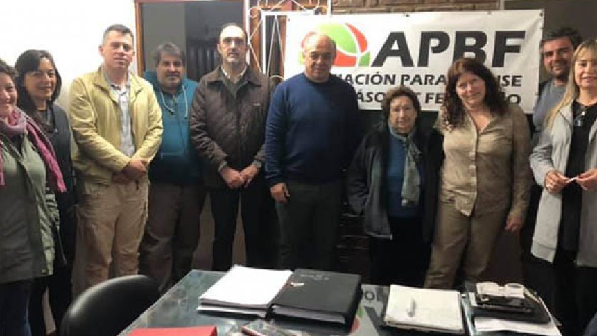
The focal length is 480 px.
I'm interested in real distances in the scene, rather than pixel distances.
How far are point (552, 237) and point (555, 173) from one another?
29 centimetres

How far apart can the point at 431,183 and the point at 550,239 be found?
57 cm

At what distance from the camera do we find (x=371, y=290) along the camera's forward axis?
159 centimetres

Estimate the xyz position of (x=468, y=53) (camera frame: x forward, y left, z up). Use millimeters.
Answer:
(2828, -990, 670)

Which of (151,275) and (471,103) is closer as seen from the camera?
(471,103)

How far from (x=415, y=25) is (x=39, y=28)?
211 cm

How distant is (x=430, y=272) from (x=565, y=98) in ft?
3.39

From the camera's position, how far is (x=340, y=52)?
9.75 feet

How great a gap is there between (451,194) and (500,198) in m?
0.23

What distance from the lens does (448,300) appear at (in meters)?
1.45

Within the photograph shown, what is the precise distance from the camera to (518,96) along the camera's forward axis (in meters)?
2.77

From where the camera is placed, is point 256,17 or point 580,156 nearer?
point 580,156

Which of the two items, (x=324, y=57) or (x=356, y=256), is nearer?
(x=324, y=57)

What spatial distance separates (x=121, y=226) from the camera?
2632 mm

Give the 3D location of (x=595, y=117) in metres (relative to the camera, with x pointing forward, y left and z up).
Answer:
(2.07, -1.26, 0.21)

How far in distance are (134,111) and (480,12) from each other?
6.63 ft

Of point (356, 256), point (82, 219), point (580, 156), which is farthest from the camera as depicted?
point (356, 256)

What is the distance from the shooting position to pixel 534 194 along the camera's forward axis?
2514 mm

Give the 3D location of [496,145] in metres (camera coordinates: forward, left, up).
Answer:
(2.29, -0.93, 0.11)

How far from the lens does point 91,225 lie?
2.52m

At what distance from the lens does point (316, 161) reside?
2647 millimetres

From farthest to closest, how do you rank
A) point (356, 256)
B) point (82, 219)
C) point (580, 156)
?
point (356, 256) → point (82, 219) → point (580, 156)

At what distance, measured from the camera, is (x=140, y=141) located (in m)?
2.60
